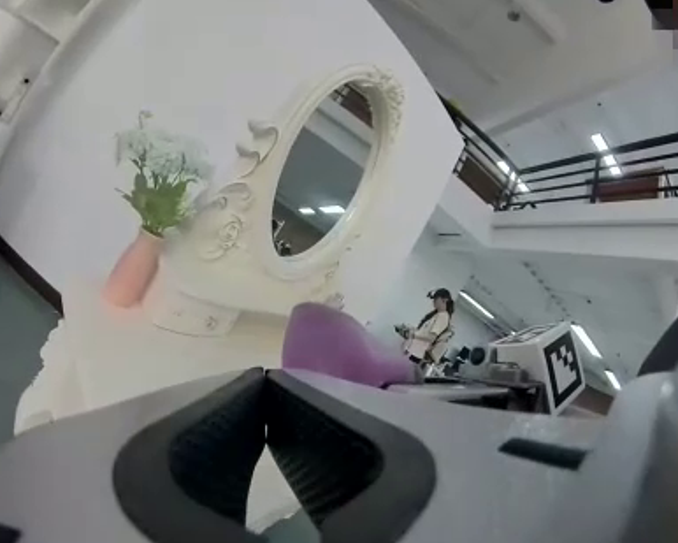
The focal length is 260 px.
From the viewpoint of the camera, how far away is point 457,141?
1.428 meters

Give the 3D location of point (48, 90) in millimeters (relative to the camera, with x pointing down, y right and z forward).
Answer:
(-1006, -1530, 673)

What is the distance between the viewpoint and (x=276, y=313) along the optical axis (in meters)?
0.605

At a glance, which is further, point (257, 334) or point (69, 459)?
point (257, 334)

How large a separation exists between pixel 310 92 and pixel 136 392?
0.611 m

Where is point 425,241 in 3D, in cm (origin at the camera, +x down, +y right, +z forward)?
(-48.5, 148.1, 459.6)

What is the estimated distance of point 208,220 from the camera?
0.450 m

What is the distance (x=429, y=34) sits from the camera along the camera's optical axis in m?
3.868

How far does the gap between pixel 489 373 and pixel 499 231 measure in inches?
152.49

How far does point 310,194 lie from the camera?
3.567m

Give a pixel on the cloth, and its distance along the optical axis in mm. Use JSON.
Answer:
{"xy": [339, 341], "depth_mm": 200}

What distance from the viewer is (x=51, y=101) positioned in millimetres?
701

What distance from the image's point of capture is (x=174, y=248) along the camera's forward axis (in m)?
0.422

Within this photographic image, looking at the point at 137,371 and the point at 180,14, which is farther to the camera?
the point at 180,14

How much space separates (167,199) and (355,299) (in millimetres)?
1008

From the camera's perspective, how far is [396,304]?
4.572m

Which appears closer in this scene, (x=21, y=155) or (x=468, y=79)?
(x=21, y=155)

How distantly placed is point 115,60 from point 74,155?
58.1cm
